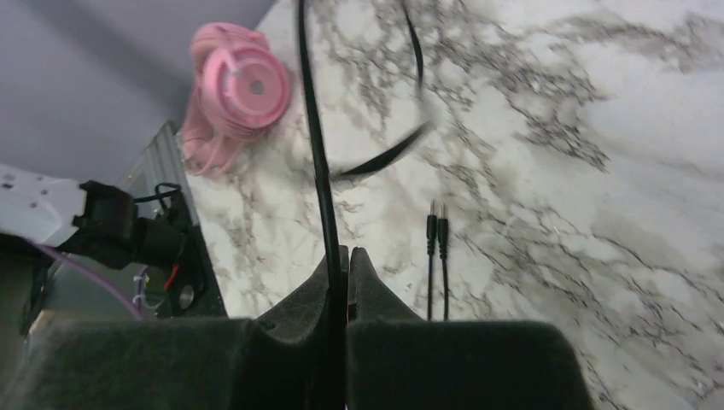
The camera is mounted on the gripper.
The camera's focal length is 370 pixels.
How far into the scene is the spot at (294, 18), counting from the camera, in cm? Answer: 55.2 centimeters
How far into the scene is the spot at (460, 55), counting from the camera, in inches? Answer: 14.0 inches
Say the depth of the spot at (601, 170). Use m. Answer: 0.258 meters
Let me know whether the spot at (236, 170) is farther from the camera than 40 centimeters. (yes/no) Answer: Yes
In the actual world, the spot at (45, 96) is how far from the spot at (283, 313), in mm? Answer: 727 millimeters
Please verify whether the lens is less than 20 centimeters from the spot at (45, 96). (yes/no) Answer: No
